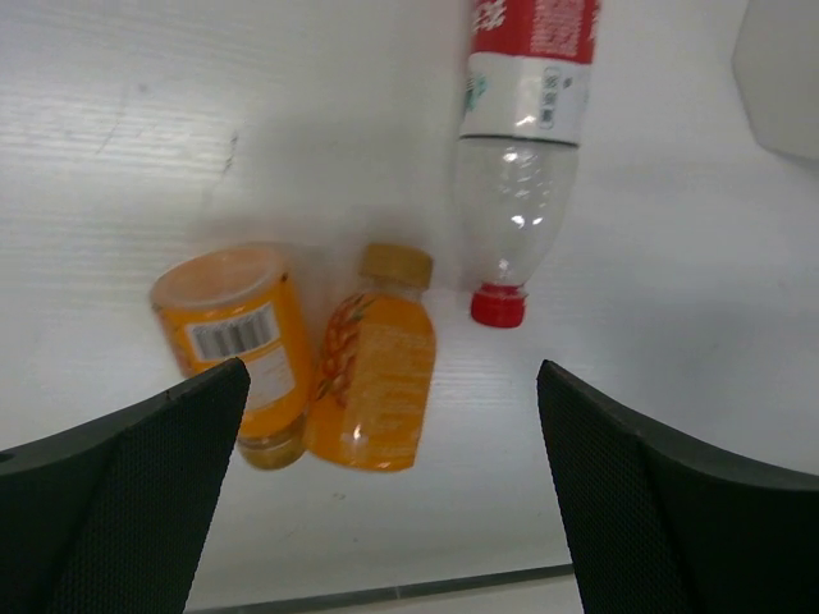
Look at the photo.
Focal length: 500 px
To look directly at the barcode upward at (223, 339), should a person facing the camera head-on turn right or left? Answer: right
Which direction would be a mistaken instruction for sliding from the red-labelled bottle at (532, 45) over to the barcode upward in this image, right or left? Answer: right
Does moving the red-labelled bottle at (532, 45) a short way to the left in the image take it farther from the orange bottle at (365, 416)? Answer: no
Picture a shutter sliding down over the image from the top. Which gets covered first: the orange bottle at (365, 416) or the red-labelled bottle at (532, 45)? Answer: the red-labelled bottle
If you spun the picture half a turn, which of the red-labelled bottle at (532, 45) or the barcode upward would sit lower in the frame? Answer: the red-labelled bottle
